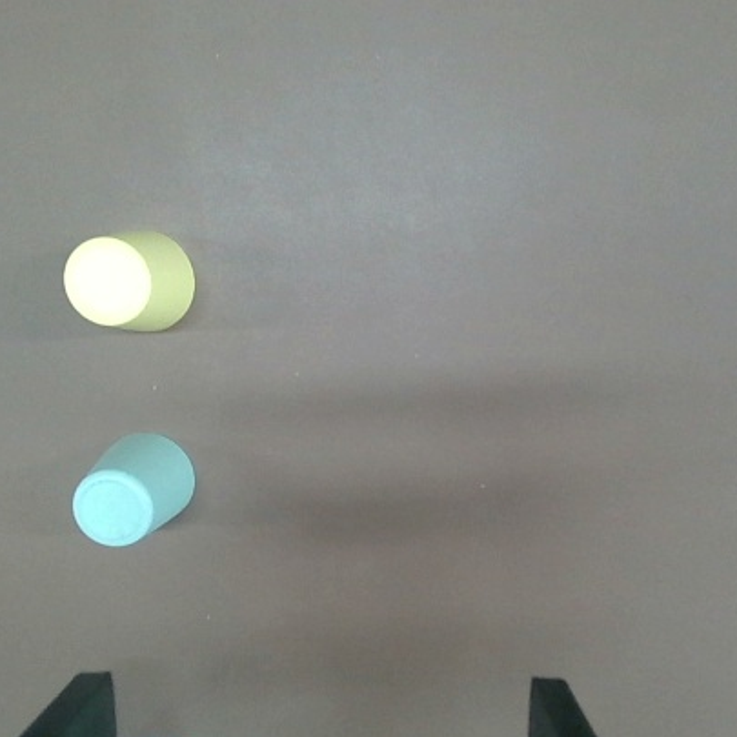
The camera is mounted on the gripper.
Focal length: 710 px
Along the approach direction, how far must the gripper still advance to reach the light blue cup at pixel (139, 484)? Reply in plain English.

Still 12.7 inches.

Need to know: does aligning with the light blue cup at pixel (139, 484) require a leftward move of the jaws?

Yes.

